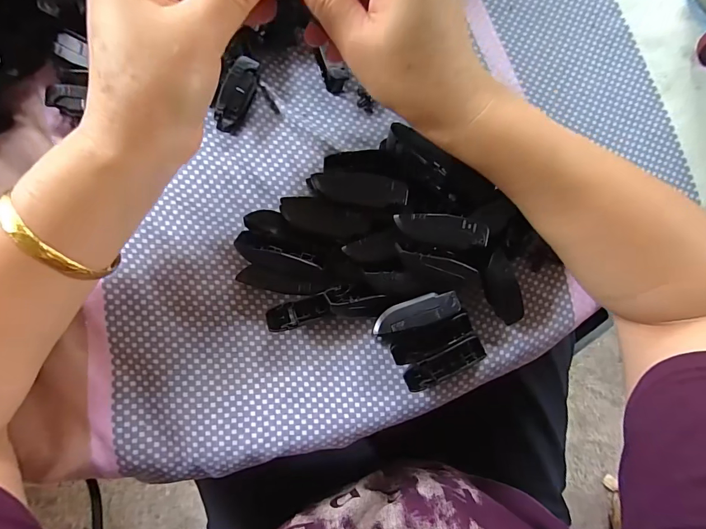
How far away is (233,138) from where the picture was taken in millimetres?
278

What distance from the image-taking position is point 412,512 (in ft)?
0.896

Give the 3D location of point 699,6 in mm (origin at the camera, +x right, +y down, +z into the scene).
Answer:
(285, -211, 327)

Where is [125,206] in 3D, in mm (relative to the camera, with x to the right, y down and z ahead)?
(-110, -27, 197)

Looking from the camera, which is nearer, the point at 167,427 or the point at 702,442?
the point at 702,442

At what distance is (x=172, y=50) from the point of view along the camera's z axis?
0.534ft

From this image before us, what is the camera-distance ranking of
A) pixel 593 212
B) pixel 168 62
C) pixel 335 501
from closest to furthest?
1. pixel 168 62
2. pixel 593 212
3. pixel 335 501

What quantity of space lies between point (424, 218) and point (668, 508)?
0.188 metres

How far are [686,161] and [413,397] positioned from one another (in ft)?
0.909

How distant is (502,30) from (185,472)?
0.384 meters

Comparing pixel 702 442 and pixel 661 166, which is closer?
pixel 702 442

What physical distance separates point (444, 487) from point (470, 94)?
0.270m

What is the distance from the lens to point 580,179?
0.208 meters

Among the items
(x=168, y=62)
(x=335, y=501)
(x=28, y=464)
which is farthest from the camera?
(x=335, y=501)

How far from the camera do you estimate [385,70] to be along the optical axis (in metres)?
0.190

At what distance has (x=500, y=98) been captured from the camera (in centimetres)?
20.2

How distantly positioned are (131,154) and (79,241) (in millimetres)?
52

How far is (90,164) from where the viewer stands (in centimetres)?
17.3

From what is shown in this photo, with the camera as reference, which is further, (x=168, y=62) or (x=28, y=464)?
(x=28, y=464)

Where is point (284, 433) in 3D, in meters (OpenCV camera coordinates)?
(-0.043, 0.108, 0.249)

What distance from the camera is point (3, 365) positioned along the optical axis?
0.641 ft

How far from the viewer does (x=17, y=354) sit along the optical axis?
20.1 cm

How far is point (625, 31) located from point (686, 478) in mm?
323
